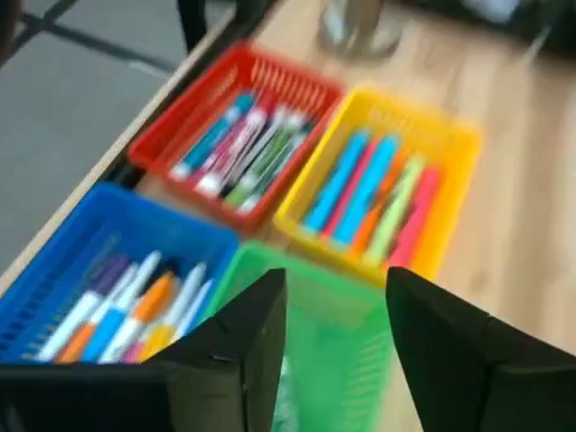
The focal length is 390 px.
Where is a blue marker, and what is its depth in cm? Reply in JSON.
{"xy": [330, 192], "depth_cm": 31.8}
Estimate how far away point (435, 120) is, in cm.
32.4
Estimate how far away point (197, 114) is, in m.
0.341
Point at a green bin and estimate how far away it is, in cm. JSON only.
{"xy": [339, 348], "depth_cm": 28.1}
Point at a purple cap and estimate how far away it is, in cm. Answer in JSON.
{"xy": [114, 268], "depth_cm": 28.6}
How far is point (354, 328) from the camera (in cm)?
28.3
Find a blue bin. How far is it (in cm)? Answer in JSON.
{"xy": [117, 223], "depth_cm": 29.3}
